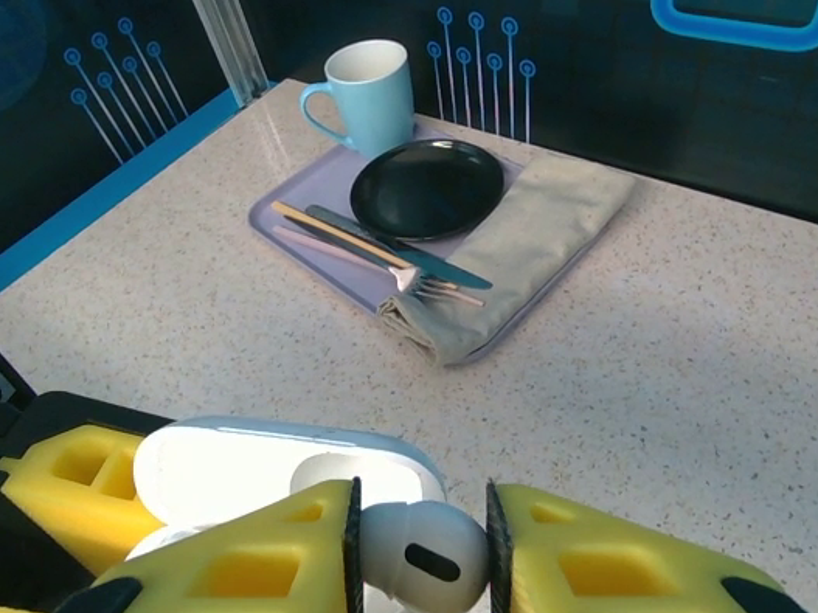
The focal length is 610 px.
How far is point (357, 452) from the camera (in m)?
0.107
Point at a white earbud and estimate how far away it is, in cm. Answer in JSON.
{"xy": [424, 550], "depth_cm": 8.2}
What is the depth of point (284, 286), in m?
0.564
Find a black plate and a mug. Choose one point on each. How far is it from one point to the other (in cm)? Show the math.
Black plate: at (424, 190), depth ≈ 59.8 cm
Mug: at (370, 84), depth ≈ 57.8 cm
Offset across the image ≈ 11.1 cm
Depth offset = 59.8 - 57.8 = 2.0 cm
Straight-line distance = √(offset across the image² + depth offset²) = √(11.1² + 2.0²) = 11.3 cm
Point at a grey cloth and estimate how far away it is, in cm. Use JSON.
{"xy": [562, 200], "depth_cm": 53.5}
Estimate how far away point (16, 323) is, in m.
0.587
